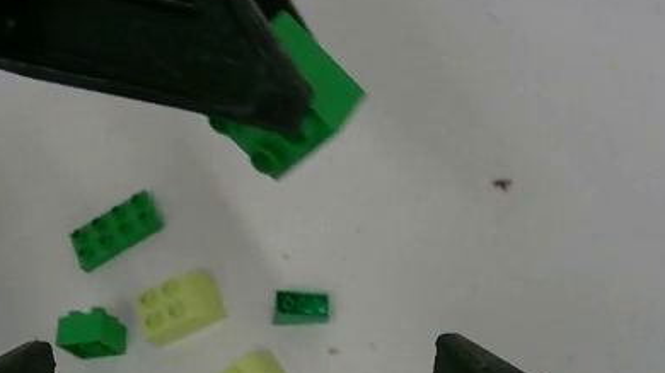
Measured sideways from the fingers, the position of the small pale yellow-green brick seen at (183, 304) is 4.5 centimetres left.
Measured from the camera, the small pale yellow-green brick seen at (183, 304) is 41.1 centimetres away.
